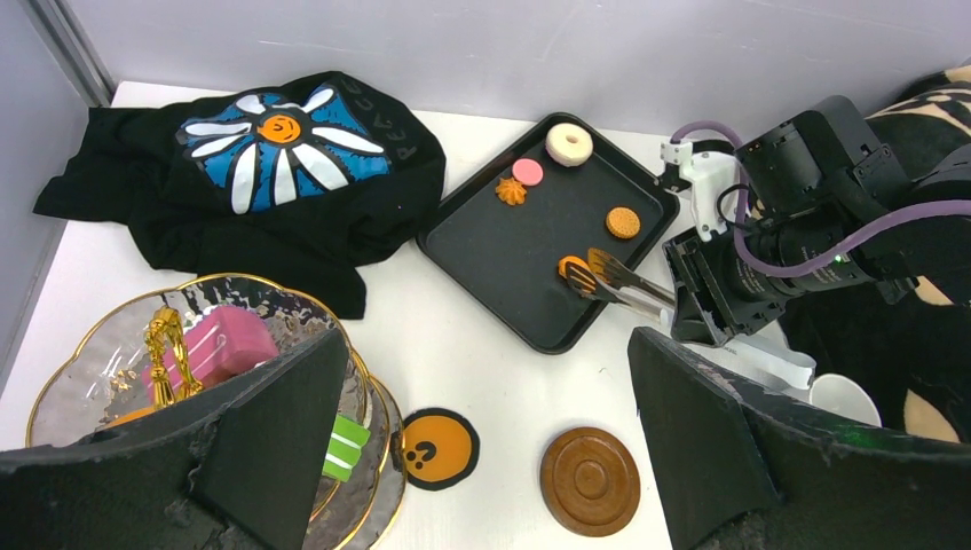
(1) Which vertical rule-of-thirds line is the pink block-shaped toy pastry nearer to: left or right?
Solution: Left
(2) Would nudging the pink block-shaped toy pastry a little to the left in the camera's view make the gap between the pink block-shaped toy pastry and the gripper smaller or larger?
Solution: Larger
